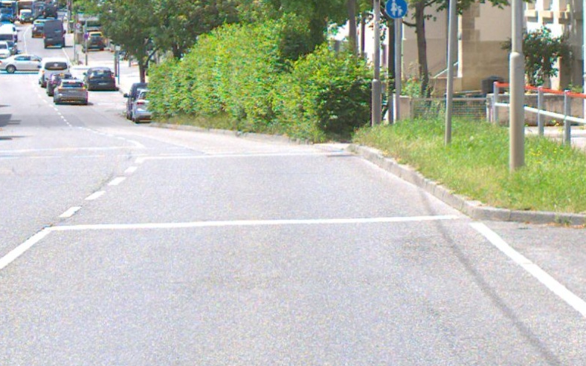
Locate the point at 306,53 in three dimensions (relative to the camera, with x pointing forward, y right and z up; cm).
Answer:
(5529, 28, 281)

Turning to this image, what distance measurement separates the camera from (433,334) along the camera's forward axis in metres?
15.0

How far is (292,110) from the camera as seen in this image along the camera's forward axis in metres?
56.2

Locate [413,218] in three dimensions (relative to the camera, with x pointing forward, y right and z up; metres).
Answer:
(25.51, 1.20, -0.35)

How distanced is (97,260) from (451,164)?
10742mm

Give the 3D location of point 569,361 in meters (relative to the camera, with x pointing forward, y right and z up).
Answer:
(13.59, 1.46, -0.94)

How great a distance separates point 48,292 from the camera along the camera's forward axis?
17.9m

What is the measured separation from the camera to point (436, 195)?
29.1 meters

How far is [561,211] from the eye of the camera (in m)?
23.5

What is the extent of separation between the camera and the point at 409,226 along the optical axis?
80.2 feet

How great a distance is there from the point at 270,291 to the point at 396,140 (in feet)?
68.0

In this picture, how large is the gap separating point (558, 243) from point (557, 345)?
7.43 meters

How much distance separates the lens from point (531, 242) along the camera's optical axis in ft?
71.8

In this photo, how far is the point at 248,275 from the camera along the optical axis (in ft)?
62.8

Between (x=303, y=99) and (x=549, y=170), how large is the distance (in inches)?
1018

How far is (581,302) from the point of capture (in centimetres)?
1691

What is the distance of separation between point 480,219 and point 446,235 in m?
2.19
